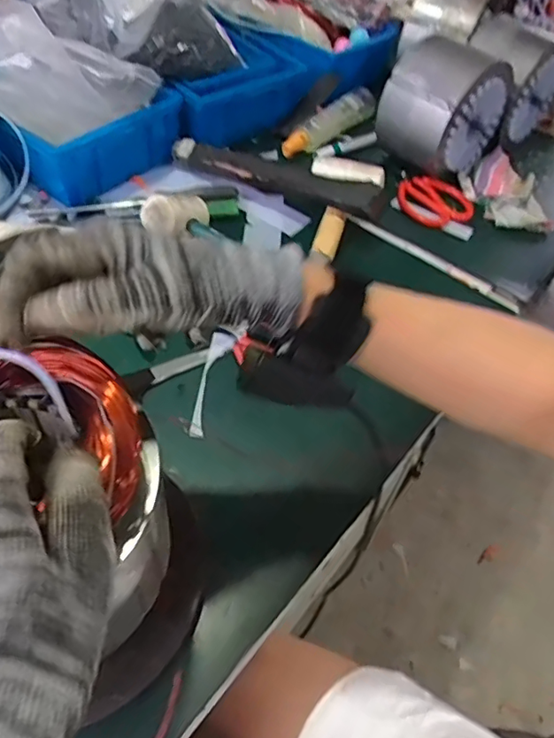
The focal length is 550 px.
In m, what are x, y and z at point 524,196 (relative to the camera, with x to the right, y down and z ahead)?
(0.325, -0.228, 0.727)

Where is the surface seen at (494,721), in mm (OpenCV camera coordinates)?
(392, 636, 998)

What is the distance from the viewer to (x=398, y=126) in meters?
0.716

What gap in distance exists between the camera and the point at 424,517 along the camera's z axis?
1.158 meters

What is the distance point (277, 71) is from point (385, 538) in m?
0.884

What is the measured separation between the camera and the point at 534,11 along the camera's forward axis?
79.9cm

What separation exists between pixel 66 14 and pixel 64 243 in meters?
0.519

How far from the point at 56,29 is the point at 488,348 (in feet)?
2.057

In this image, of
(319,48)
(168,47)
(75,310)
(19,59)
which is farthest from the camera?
(319,48)

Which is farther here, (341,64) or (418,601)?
(418,601)

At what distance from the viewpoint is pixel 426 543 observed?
3.768 feet

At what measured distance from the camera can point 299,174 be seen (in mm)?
644

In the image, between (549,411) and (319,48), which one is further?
(319,48)

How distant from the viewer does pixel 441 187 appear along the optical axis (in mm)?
734

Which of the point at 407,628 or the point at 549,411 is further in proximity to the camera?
the point at 407,628

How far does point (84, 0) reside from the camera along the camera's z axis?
2.016 ft

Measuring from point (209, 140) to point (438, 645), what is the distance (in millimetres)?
986

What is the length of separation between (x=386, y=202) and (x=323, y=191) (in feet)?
0.384

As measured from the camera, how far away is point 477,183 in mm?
744

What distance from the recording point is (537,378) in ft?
1.055

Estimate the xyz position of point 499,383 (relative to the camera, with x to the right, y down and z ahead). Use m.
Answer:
(0.132, 0.009, 0.327)

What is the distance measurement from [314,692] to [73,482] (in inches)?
16.92

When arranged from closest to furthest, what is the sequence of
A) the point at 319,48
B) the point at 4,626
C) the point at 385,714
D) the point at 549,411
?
the point at 4,626
the point at 549,411
the point at 385,714
the point at 319,48
